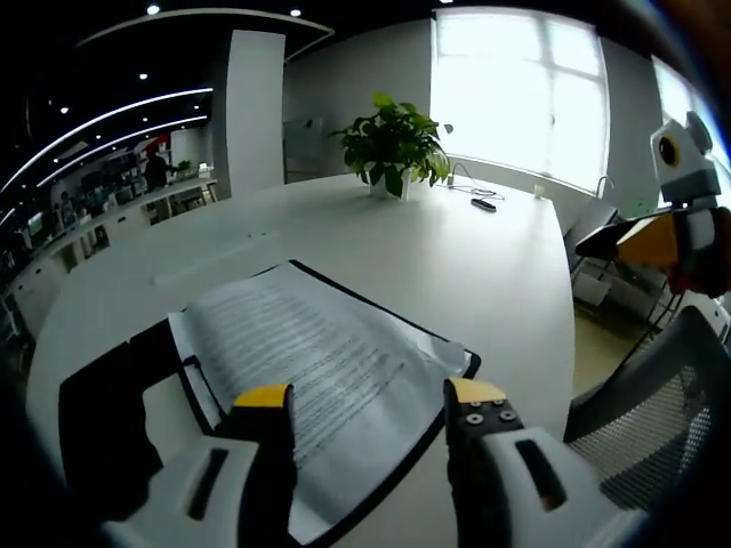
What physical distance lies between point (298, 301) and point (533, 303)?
1.085 ft

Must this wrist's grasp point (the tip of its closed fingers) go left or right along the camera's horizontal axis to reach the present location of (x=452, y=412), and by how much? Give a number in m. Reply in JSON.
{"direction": "right", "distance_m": 0.030}

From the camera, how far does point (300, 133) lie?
9.402 ft

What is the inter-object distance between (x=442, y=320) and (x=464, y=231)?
345 millimetres

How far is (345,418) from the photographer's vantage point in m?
0.15

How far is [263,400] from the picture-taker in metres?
0.08

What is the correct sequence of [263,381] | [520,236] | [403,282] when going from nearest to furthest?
[263,381] < [403,282] < [520,236]

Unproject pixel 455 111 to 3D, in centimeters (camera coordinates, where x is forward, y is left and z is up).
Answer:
(179.8, -82.0, 154.1)

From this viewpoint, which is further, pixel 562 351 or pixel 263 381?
pixel 562 351

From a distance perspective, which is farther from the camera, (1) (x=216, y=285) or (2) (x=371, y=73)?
(2) (x=371, y=73)

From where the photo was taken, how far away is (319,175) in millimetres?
3168

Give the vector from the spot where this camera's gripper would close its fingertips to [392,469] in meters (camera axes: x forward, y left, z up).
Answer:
(0.007, -0.012, -0.074)

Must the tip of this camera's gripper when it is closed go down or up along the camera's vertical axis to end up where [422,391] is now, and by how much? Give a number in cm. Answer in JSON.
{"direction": "down", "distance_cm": 3.5}

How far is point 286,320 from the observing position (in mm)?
250

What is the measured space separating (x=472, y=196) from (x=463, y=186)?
0.27 metres

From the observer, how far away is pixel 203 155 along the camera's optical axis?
4.67 meters

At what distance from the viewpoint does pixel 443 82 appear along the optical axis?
1710 mm

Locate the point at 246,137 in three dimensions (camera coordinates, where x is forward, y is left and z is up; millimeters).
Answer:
(2113, 1363, 1515)

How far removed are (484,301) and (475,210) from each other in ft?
1.74

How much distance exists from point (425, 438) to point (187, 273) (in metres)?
0.44

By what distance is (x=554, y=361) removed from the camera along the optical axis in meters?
0.20

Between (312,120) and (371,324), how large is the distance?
332.9cm

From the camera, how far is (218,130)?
2.02 metres

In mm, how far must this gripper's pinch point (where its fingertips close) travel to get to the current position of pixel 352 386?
74

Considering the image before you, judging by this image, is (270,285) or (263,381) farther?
(270,285)

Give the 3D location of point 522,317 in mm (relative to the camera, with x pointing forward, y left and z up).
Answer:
(268, -203, -59)

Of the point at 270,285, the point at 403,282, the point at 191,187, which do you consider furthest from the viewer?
the point at 191,187
